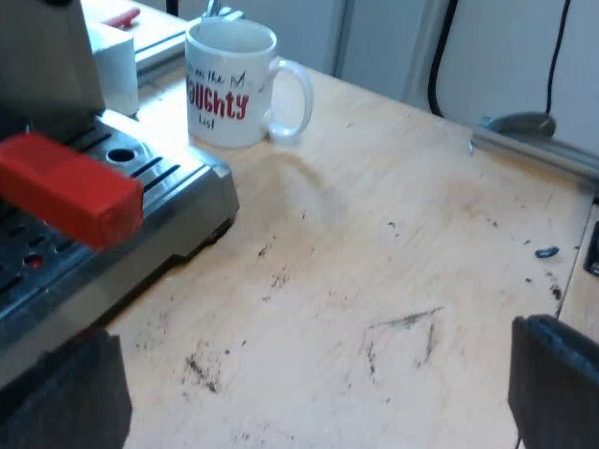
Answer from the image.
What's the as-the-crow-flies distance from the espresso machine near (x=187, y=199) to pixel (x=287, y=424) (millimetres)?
Approximately 165 mm.

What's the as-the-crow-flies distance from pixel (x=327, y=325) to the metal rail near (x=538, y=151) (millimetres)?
Approximately 334 mm.

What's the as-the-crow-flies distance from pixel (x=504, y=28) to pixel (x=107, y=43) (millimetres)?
Approximately 957 mm.

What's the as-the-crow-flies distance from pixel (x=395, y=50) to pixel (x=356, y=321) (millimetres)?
Approximately 1025 mm.

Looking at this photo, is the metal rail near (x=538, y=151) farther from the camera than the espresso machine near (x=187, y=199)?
Yes.

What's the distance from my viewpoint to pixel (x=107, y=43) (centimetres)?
Somewhere near 51.0 cm.

